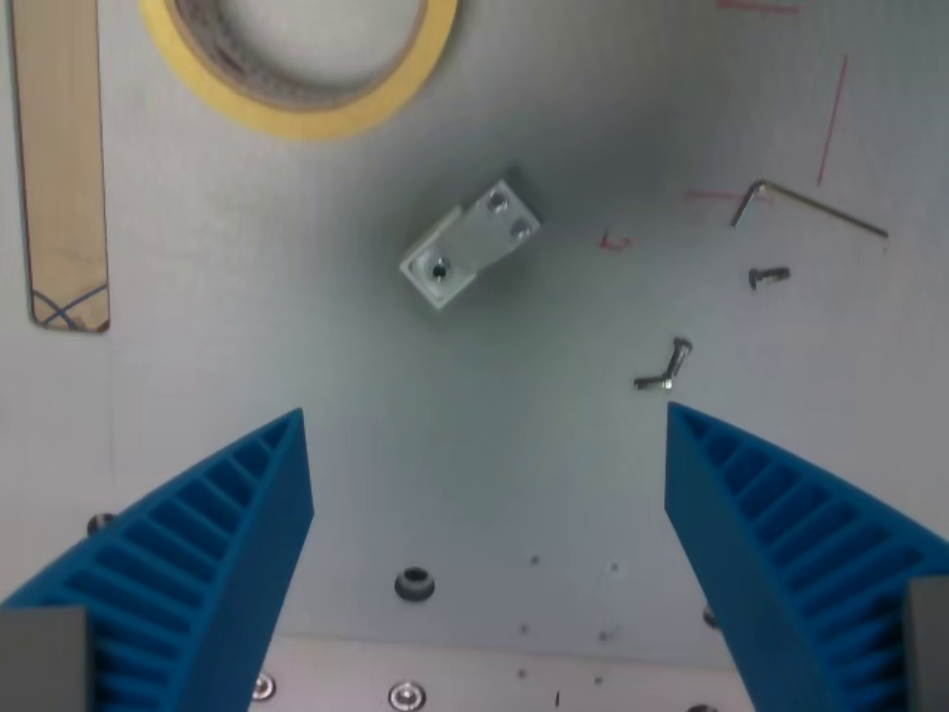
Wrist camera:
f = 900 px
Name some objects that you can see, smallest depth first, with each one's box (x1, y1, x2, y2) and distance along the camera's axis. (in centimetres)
- yellow masking tape roll: [139, 0, 458, 139]; 27.8 cm
- small metal screw: [486, 190, 509, 214]; 31.5 cm
- small metal screw: [510, 218, 534, 240]; 31.8 cm
- wooden strip: [10, 0, 110, 331]; 31.8 cm
- white plastic bracket: [400, 179, 543, 310]; 32.9 cm
- small metal screw: [430, 258, 451, 283]; 33.2 cm
- small metal screw: [749, 267, 790, 291]; 35.4 cm
- small metal screw: [633, 375, 672, 390]; 37.2 cm

